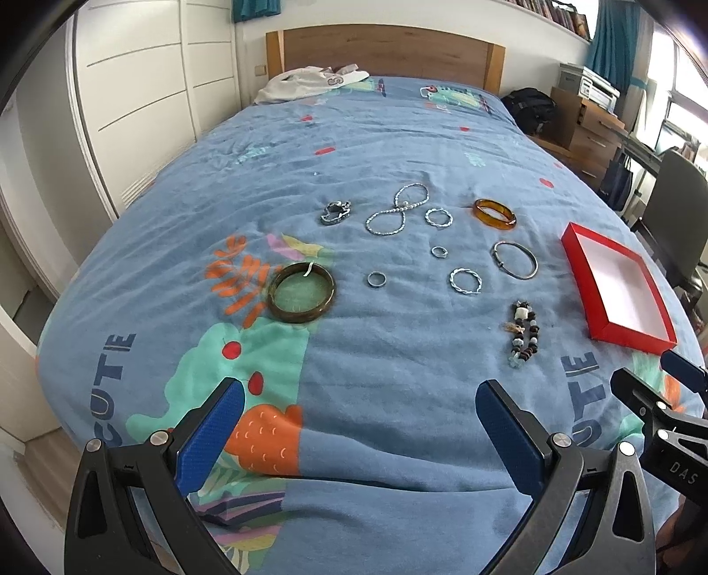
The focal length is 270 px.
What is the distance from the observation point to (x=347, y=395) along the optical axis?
216mm

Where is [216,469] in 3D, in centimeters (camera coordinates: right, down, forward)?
(-12.1, 14.2, 17.4)

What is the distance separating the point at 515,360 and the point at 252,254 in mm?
327

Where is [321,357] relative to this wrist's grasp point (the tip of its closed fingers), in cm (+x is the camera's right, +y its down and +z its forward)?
(-3.4, 1.6, 11.0)

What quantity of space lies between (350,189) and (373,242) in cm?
13.5

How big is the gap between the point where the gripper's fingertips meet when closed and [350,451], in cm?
9.0

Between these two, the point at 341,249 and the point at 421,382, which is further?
the point at 341,249

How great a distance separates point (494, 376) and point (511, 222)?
0.261 metres

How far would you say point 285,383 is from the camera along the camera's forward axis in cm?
22.5

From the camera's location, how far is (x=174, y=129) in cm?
90.2

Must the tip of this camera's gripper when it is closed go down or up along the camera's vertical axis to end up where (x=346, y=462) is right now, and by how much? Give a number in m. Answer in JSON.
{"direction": "down", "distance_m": 0.082}

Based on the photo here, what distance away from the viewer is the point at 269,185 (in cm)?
42.7

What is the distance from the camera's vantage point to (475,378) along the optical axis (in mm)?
224

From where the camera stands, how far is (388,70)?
49.33 inches

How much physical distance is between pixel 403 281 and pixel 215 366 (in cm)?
21.9

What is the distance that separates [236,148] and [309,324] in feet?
2.028

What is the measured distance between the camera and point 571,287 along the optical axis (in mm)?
290

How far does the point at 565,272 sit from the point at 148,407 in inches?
21.36

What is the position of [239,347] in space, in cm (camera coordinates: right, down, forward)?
(-12.0, 4.7, 25.1)

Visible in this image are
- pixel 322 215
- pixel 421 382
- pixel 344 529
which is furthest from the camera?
pixel 322 215

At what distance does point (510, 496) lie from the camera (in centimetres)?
14.2

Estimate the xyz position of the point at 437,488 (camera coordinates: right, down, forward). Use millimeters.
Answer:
(58, 137, 159)

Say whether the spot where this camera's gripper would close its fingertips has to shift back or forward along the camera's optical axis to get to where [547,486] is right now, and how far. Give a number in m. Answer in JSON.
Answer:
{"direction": "back", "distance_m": 0.087}

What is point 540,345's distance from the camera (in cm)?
24.3

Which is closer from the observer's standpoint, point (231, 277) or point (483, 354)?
point (483, 354)

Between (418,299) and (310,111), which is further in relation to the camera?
(310,111)

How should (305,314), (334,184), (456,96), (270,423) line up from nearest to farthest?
(270,423), (305,314), (334,184), (456,96)
